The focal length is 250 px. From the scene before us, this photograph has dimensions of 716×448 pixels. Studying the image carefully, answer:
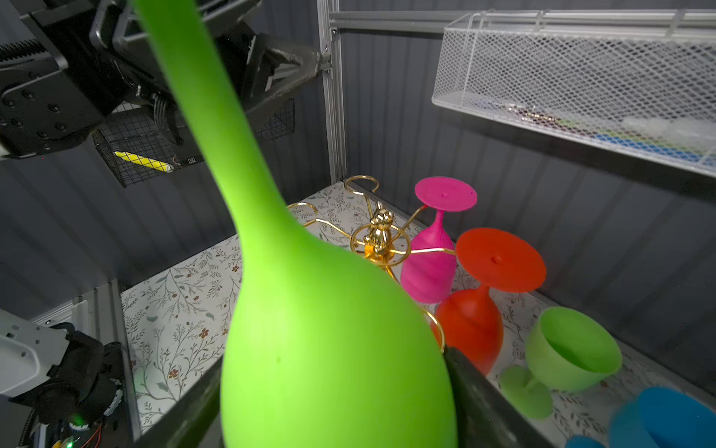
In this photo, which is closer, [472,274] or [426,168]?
[472,274]

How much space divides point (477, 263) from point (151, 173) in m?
0.579

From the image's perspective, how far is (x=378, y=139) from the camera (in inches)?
30.76

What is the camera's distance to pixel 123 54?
0.446 feet

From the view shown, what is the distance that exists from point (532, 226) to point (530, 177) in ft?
0.336

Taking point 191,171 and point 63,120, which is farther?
point 191,171

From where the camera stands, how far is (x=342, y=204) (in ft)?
2.762

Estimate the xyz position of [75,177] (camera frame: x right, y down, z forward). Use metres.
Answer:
(-0.556, -0.080, 0.518)

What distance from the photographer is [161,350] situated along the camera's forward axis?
504mm

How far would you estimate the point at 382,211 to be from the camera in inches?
10.25

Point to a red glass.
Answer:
(470, 329)

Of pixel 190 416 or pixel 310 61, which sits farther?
pixel 310 61

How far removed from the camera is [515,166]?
0.510 m

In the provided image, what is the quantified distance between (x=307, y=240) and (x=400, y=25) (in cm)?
64.9

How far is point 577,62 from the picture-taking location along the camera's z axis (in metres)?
0.311

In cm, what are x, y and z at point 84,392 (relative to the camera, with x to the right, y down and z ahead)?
(-38.2, 24.0, 36.7)

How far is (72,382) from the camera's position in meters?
0.350

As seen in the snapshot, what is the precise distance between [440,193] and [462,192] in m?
0.028
